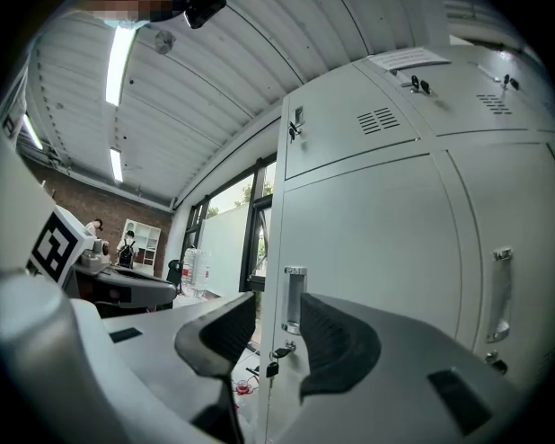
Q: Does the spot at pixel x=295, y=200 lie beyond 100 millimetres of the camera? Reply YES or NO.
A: YES
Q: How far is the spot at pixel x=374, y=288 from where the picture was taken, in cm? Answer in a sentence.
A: Along the camera's viewing axis, the spot at pixel x=374, y=288 is 13.0 centimetres out.
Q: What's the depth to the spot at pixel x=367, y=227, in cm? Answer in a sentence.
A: The distance between the lens and the spot at pixel x=367, y=227 is 15.6 centimetres.
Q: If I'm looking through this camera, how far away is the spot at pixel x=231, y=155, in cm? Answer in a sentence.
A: The spot at pixel x=231, y=155 lies at roughly 180.2 centimetres from the camera.
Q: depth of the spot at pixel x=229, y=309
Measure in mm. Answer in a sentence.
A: The spot at pixel x=229, y=309 appears at a camera distance of 68 millimetres.
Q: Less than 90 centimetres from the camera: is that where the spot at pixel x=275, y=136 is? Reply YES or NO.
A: NO
